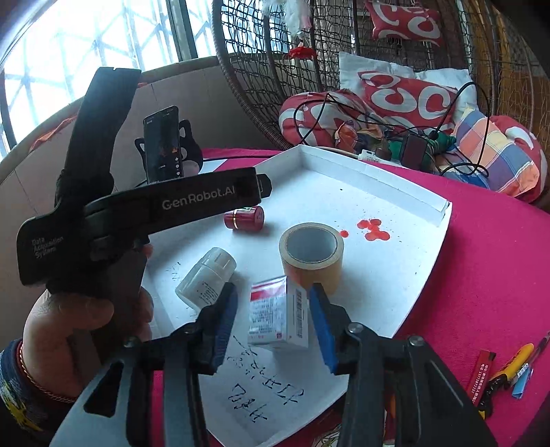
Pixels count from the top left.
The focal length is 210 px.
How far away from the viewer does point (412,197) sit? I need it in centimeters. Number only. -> 21.5
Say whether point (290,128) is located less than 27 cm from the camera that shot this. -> No
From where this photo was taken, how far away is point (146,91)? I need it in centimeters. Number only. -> 36.6
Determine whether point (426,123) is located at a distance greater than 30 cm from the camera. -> Yes
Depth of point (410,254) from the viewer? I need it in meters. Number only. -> 0.187
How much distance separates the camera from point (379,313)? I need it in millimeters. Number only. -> 154
